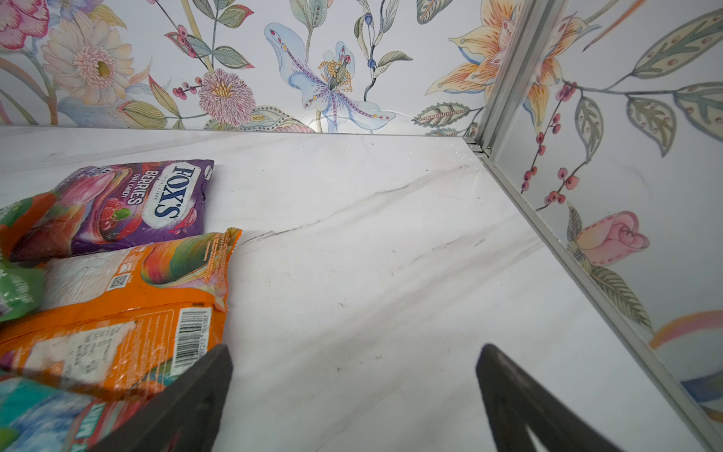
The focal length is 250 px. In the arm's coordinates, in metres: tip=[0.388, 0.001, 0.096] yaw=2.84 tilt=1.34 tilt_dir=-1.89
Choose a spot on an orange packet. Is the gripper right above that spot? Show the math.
Orange packet: pixel (129, 321)
Where the gripper would land: (341, 424)
Offset right in the picture ≈ -0.133 m
Offset up in the picture ≈ 0.041 m
Picture right, in the arm's axes = (cos(yaw), sin(yaw)) = (cos(2.84), sin(2.84)) = (-0.955, 0.297)
Picture up, in the arm's axes = (-sin(yaw), cos(yaw)) = (-0.297, -0.955)
Move = offset right × picture right + offset up × picture up = -0.133 × (-0.955, 0.297) + 0.041 × (-0.297, -0.955) = (0.115, -0.079) m
New position = tip + move = (0.388, 0.001) + (0.115, -0.079) = (0.503, -0.078) m
Length of the move = √(0.115² + (-0.079)²) = 0.140 m
Lined up (within 0.02 m)? 0.140 ≥ 0.02, so no
